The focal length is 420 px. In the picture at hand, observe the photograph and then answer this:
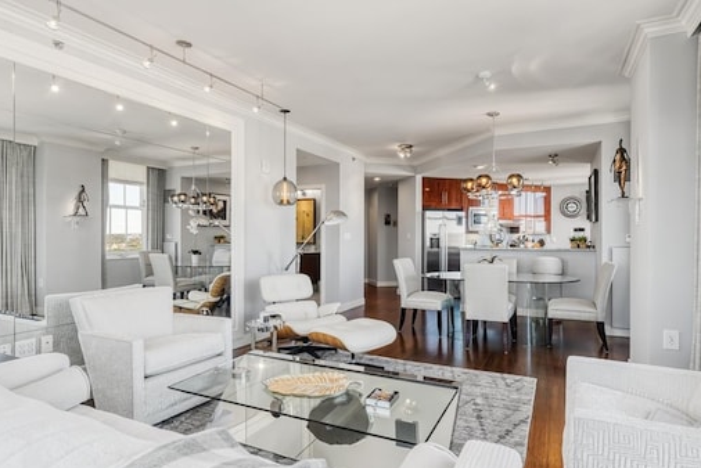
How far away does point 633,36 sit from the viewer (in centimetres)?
303

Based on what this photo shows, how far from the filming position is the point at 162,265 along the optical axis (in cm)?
405

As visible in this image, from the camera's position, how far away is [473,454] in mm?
957

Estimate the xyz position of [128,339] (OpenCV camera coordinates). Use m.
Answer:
(-1.29, 0.62, 2.50)

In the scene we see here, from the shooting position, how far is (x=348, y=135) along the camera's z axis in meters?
6.08

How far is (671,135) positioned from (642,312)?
4.04 feet

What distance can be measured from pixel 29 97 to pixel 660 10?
166 inches

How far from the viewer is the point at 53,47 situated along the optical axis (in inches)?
120

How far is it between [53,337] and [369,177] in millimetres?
6225

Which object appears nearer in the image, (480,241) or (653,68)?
(653,68)

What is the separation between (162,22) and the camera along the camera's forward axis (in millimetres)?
2973

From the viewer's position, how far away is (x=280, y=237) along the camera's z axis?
530cm

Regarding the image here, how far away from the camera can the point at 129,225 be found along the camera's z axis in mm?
3800

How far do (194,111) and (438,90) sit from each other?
2379mm

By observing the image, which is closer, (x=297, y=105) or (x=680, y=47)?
(x=680, y=47)

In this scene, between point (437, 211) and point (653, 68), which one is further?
point (437, 211)

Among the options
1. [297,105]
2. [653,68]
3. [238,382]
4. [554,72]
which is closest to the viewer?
[238,382]

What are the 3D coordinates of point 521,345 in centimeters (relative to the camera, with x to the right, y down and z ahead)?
(185, 121, 442)

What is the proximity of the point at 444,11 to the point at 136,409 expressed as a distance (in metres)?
3.07

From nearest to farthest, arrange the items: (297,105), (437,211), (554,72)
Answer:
(554,72), (297,105), (437,211)

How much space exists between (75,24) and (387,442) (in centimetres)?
334

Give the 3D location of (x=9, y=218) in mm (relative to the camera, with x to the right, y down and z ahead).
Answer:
(-2316, -102, 2994)

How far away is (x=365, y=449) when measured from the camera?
2151 millimetres
